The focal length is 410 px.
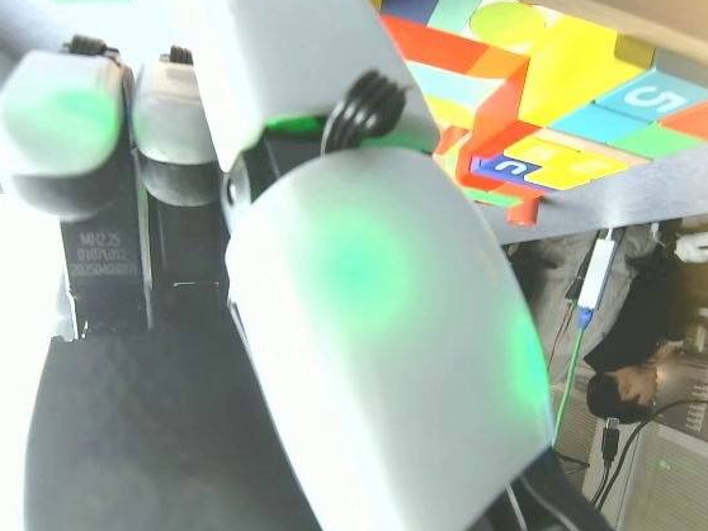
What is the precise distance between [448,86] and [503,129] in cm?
4.7

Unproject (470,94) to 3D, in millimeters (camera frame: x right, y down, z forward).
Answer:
(67, -98, 238)

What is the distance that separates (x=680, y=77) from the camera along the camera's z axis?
5.34 inches

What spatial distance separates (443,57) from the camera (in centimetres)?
20.6

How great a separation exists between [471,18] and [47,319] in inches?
17.23

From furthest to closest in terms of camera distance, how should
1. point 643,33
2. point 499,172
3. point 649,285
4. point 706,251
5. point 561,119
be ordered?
1. point 649,285
2. point 706,251
3. point 499,172
4. point 561,119
5. point 643,33

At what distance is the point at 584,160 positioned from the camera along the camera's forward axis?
0.718 ft

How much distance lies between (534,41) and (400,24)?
6.0cm

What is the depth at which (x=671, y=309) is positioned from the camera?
135.5 centimetres

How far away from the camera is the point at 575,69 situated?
0.503 feet

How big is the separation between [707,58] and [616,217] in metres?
0.347

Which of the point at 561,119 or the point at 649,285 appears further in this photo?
the point at 649,285

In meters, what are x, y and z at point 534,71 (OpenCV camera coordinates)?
(0.081, -0.087, 0.185)

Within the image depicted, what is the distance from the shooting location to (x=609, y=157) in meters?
0.209

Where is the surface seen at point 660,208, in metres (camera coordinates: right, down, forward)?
(0.291, -0.055, 0.380)

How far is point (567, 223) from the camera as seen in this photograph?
1.669 feet

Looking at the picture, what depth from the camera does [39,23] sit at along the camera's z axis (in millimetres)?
251

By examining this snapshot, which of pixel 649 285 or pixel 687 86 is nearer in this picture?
pixel 687 86

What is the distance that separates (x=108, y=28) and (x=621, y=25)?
0.900 feet

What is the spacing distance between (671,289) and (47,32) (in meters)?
1.715

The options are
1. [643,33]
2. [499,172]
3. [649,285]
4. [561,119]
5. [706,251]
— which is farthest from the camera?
[649,285]

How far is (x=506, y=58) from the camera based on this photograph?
19.7 cm

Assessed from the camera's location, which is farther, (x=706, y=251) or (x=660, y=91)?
(x=706, y=251)
